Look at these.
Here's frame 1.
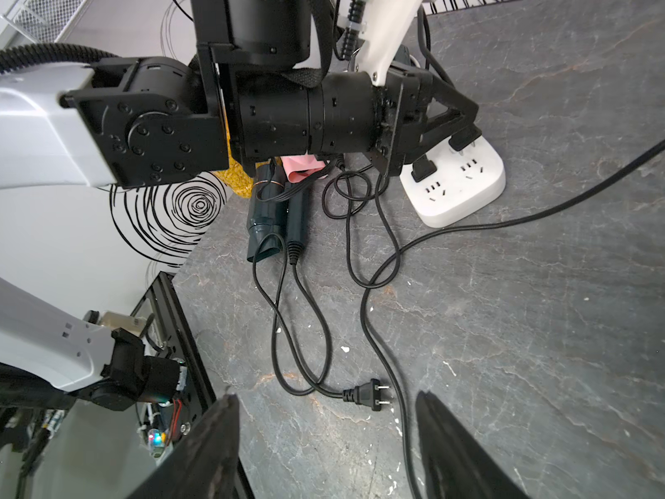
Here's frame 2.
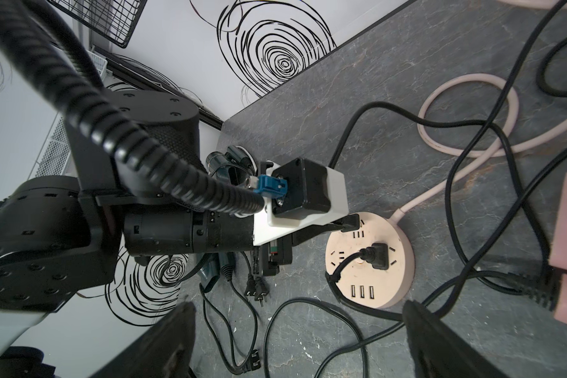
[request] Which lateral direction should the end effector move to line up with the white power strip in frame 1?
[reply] right
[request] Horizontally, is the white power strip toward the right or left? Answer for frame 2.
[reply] right
